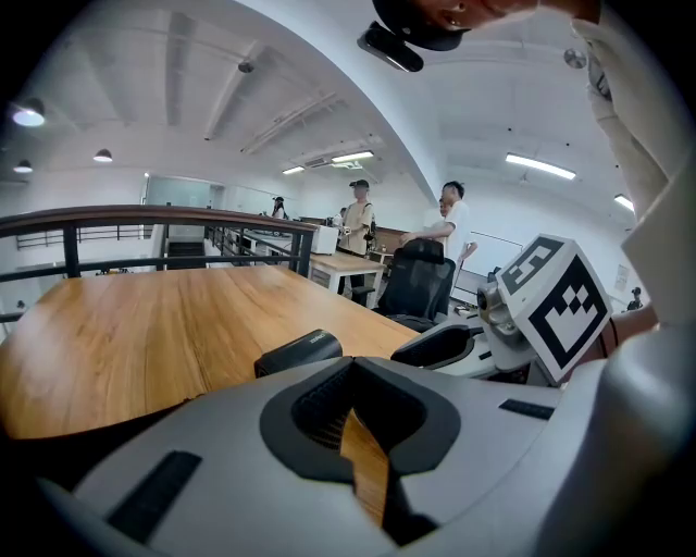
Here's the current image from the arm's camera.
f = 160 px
### Tell me which of the black office chair and pixel x=476, y=151 sits nearer to the lens. It may not be in the frame, in which case answer 'not visible'.
the black office chair

